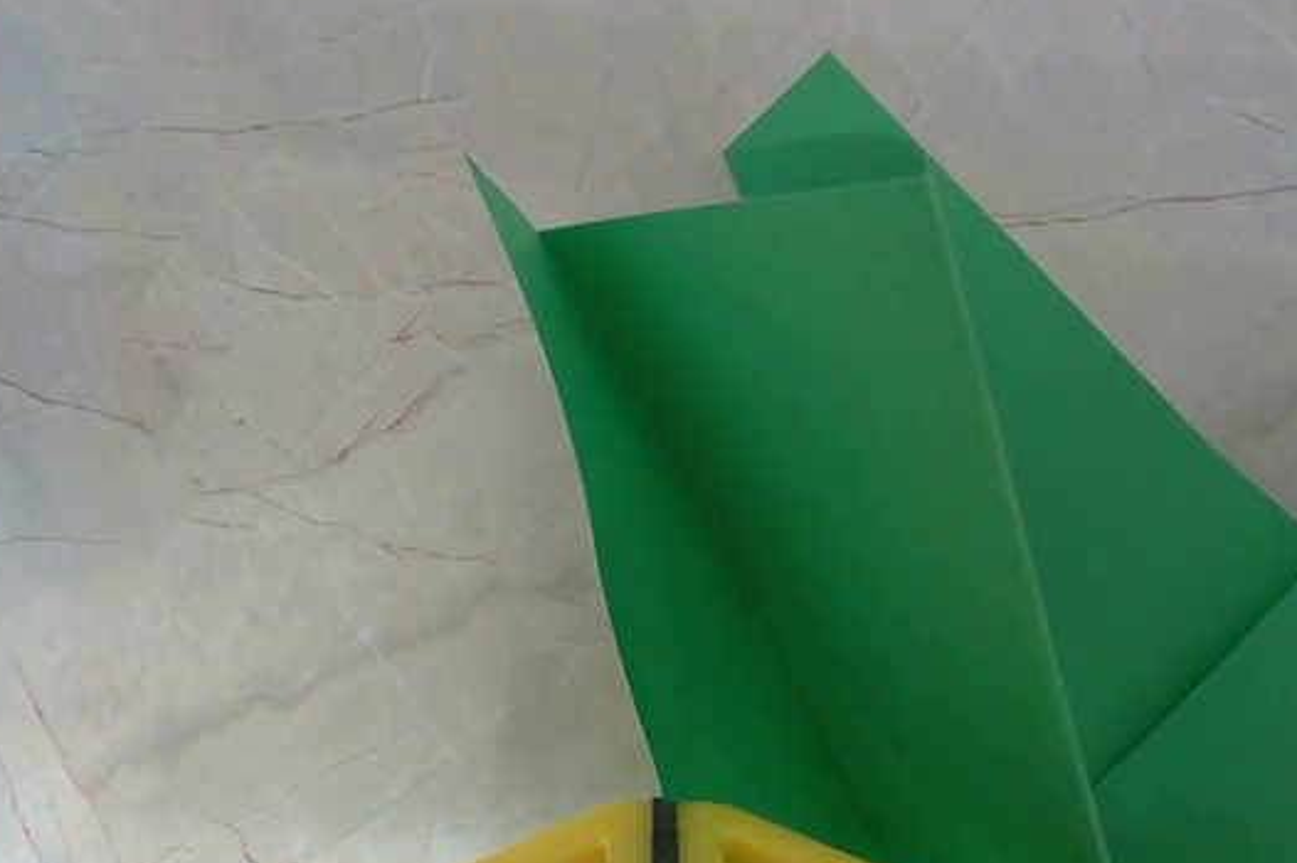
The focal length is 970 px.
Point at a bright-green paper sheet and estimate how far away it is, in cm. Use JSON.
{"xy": [960, 617], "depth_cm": 12.9}
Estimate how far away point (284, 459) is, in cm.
13.5
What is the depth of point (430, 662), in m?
0.134
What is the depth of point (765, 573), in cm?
13.4
